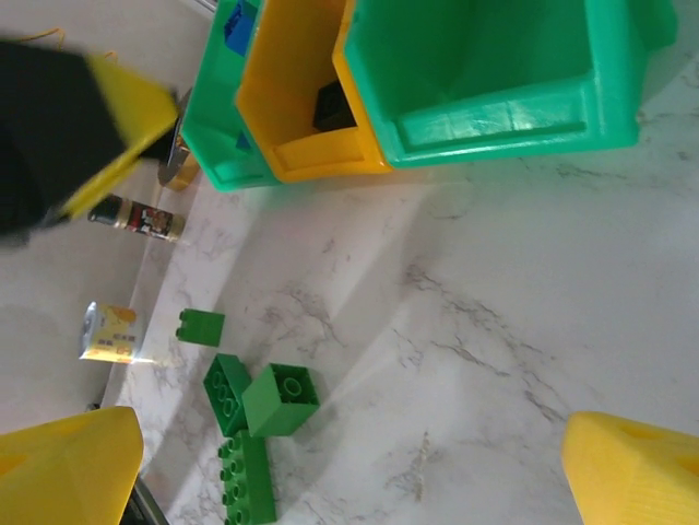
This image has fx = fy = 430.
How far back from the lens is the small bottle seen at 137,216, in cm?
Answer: approx. 52.5 centimetres
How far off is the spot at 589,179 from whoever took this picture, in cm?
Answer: approx. 18.9 centimetres
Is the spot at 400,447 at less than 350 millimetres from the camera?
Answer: yes
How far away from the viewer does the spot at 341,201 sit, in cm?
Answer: approx. 32.1 centimetres
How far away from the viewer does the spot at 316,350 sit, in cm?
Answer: approx. 30.1 centimetres
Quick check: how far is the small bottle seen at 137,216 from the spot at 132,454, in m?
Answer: approx. 0.495 metres
